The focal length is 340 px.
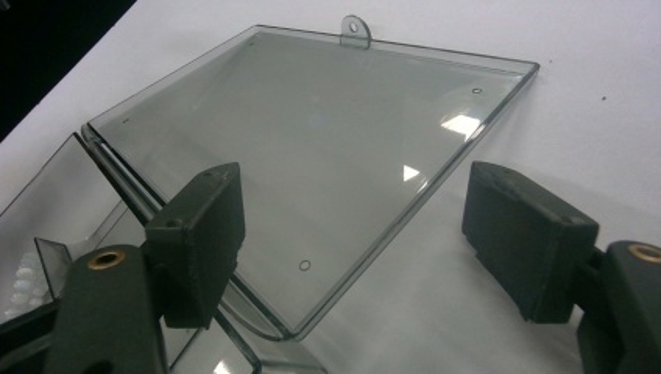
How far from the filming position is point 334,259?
124mm

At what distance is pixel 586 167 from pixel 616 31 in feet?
0.18

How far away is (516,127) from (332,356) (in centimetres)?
9.9

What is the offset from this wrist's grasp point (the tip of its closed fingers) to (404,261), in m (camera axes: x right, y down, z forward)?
(0.016, 0.018, 0.000)

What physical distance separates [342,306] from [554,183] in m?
0.08

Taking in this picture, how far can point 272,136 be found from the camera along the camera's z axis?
0.568ft

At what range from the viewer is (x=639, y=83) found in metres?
0.11

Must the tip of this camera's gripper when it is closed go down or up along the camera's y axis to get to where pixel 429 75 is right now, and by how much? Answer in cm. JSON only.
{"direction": "up", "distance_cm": 5.5}

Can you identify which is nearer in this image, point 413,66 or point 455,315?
point 455,315

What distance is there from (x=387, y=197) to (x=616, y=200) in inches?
2.64

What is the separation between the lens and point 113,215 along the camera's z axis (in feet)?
0.66

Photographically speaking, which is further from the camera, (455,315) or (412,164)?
(412,164)

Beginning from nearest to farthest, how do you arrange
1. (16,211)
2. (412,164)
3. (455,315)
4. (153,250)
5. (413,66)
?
(153,250)
(455,315)
(412,164)
(413,66)
(16,211)

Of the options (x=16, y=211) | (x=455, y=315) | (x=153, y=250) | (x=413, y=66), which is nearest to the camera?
(x=153, y=250)

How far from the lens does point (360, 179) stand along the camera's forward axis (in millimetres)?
136

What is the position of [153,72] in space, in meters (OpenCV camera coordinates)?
(-0.147, -0.095, 0.281)

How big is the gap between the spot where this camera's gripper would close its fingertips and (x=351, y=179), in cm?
2.7

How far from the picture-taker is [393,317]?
0.10 metres

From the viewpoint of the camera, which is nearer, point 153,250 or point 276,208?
point 153,250

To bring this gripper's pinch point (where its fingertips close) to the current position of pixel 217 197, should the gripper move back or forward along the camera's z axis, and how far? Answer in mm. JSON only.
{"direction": "back", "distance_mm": 36}

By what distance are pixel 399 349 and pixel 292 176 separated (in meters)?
0.08

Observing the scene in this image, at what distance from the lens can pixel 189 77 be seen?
245 millimetres

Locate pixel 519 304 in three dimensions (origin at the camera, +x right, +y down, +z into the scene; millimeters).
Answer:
(42, 26, 74)

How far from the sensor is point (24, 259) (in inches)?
7.11

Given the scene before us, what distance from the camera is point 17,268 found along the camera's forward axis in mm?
181

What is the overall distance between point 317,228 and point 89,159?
5.60 inches

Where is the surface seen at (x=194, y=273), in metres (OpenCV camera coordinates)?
(-0.027, 0.017, 0.066)
